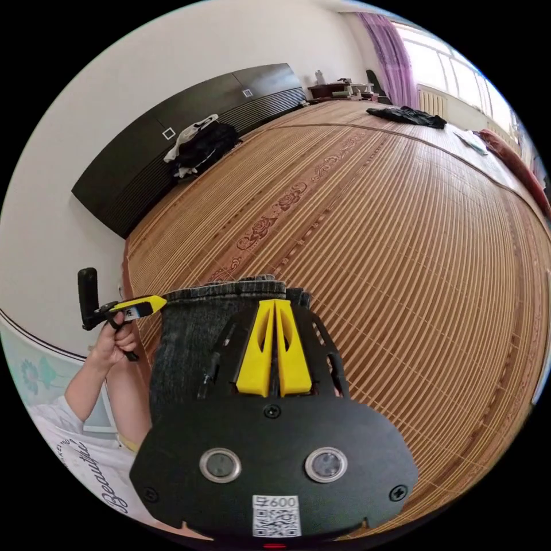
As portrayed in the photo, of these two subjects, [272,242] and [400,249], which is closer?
[400,249]

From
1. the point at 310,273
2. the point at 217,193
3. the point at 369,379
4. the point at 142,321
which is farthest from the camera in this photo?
the point at 217,193

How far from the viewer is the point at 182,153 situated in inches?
26.32

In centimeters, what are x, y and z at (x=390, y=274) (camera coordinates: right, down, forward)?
(20.6, -1.3, 24.9)

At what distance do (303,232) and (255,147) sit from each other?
28.92 inches

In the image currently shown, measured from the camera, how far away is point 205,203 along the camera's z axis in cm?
58.0

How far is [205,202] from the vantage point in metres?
0.585

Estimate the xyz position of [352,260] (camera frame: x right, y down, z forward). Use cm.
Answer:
(14.4, -3.9, 28.3)

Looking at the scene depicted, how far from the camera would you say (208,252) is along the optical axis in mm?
430

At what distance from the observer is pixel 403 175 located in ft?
1.017

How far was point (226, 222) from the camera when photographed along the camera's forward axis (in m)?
0.464

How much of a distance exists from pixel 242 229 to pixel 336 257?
0.260 m

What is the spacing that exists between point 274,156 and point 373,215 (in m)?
0.506

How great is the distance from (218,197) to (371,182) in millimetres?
536

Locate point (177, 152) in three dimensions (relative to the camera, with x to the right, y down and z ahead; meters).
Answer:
(-0.600, -0.779, 0.682)

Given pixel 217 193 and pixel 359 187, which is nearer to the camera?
pixel 359 187

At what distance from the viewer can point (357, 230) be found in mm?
303

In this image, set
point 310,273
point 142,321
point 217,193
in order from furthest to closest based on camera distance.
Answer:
1. point 217,193
2. point 142,321
3. point 310,273

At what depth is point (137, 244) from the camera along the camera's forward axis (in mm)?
724

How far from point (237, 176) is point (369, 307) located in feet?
2.214

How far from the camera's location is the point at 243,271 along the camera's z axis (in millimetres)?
354

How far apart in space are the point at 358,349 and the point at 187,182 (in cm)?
120.2

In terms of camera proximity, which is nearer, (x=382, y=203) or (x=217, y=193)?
(x=382, y=203)
